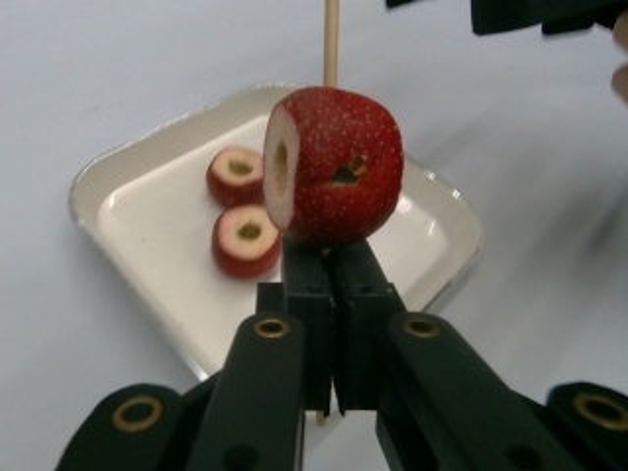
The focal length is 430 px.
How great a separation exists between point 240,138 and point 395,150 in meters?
0.170

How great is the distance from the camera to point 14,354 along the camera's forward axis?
150 mm

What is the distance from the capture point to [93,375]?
0.151 metres

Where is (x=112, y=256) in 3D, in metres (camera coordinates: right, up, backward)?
(-0.083, -0.008, -0.168)

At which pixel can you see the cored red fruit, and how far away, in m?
(334, 165), 0.080 m

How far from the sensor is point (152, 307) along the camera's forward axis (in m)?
0.160

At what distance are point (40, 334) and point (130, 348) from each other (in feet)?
0.116

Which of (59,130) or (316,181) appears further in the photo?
(59,130)

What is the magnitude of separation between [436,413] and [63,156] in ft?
0.729

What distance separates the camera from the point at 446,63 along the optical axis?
1.092ft

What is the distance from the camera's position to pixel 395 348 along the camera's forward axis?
0.067 m

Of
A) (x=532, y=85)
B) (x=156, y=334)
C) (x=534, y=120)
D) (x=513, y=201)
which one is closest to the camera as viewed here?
(x=156, y=334)

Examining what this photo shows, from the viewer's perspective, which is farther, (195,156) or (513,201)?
(513,201)

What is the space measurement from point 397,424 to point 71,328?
141 millimetres

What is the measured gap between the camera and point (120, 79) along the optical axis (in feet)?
0.834

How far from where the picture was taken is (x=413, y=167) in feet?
0.747

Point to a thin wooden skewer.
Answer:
(330,40)

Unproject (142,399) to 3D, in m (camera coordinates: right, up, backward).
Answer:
(-0.024, -0.023, -0.057)

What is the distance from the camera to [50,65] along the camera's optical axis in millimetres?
250
